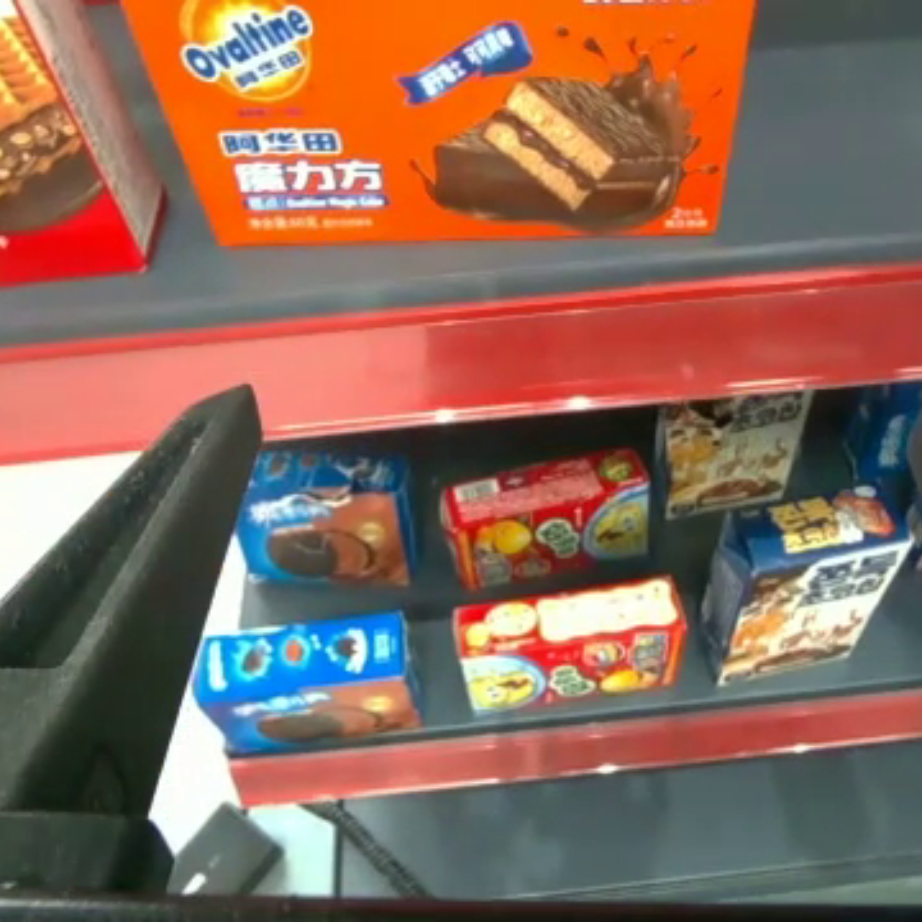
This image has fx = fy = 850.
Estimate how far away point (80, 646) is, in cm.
8.0
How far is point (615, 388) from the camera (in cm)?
28.4
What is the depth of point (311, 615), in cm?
63.9
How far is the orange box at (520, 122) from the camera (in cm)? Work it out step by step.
Physical size ≈ 16.8 cm
Endpoints: (170, 122), (733, 122)
Size in pixels = 733 - 170 = 563 px
Depth = focal length · physical size / size in pixels = 850 · 16.8 / 563 = 25.4 cm
